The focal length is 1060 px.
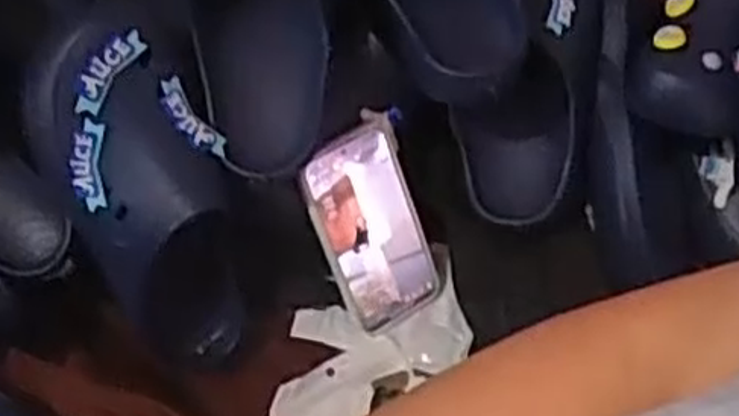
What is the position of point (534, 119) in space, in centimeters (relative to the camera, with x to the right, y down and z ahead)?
(13.3, -7.1, 85.3)

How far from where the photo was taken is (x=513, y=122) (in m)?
0.856

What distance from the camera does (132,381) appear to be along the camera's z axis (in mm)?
828

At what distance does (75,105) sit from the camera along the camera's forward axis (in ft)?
2.346

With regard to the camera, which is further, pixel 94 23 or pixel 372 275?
pixel 372 275

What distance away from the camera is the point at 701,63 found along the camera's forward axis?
32.49 inches

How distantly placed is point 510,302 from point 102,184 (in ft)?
1.157

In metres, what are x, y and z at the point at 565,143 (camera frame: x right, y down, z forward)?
(0.159, -0.052, 0.864)

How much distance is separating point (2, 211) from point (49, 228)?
0.116 ft

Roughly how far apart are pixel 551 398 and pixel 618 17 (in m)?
0.524

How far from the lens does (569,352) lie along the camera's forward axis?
407 millimetres

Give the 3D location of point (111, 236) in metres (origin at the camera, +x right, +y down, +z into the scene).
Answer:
(-0.183, 0.020, 0.752)

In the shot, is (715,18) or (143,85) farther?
(715,18)

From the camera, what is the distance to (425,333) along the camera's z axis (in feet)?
2.949

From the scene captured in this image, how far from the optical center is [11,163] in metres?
0.769

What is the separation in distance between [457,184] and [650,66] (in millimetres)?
176

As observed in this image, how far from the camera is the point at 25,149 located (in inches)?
30.35

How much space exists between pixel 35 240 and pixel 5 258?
1.02 inches

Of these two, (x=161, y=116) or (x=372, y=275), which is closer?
(x=161, y=116)

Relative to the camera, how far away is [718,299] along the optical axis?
37.8 centimetres

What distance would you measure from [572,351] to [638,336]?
0.026 meters
